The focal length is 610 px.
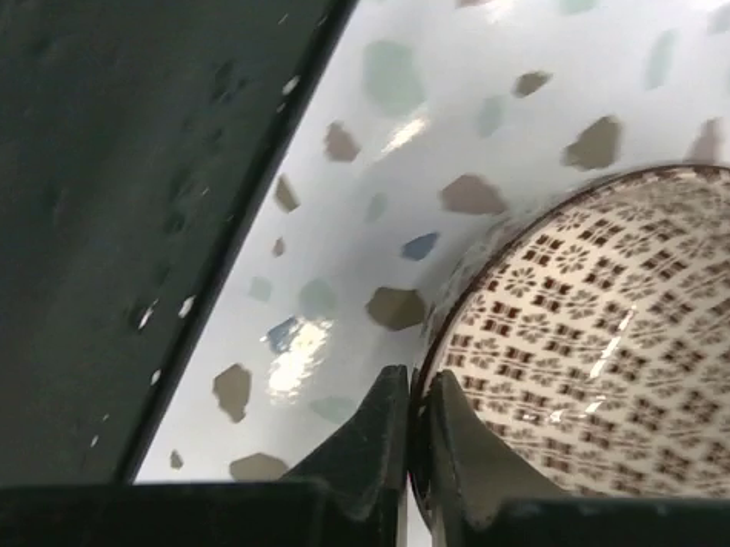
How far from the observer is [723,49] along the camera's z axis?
0.176 metres

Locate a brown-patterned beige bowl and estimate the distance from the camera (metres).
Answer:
(658, 348), 0.175 metres

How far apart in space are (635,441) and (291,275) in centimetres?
11.7

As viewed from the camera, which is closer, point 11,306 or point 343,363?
point 11,306

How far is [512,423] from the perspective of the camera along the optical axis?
0.595 feet

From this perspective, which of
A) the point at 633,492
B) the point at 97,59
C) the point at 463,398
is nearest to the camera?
the point at 463,398

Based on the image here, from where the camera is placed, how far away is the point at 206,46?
0.155 meters

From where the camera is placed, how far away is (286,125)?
166mm

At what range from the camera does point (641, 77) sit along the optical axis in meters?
0.175

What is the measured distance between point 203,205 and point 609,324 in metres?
0.122

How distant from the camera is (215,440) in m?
0.192

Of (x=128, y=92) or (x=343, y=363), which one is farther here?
(x=343, y=363)

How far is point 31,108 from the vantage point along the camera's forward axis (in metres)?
0.153

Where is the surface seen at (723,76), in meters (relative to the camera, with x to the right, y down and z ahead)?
(0.110, -0.061, 0.178)

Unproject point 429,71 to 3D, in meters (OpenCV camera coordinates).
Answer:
(0.018, -0.055, 0.167)

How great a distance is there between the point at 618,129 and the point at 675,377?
0.077 meters

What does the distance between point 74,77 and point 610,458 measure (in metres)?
0.180

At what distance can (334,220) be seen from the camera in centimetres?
17.6
